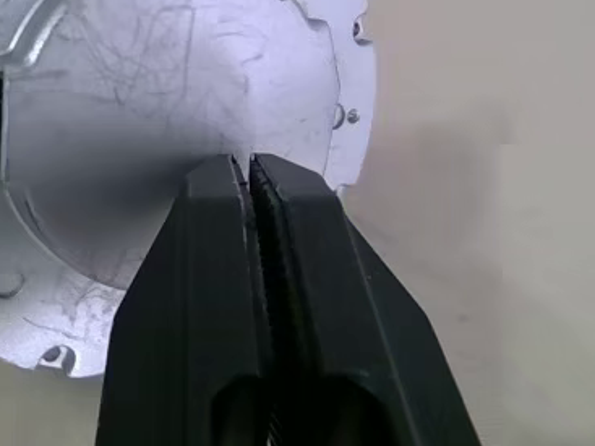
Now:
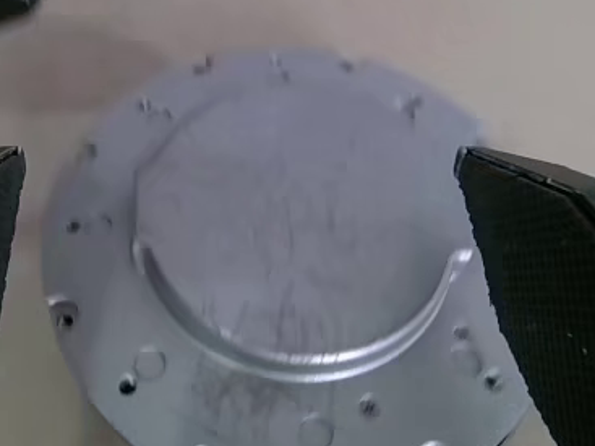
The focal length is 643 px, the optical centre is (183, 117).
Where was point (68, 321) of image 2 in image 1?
moved
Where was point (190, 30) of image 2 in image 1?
out of view
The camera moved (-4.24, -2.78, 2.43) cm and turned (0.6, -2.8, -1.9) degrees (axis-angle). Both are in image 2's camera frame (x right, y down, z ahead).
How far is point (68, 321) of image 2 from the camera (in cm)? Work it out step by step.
Match in image 1: it moved, so can't triangulate
Depth by eye ≈ 11.1 cm
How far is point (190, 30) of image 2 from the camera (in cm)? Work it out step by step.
Match in image 1: out of view, so can't triangulate
Depth by eye ≈ 20.0 cm
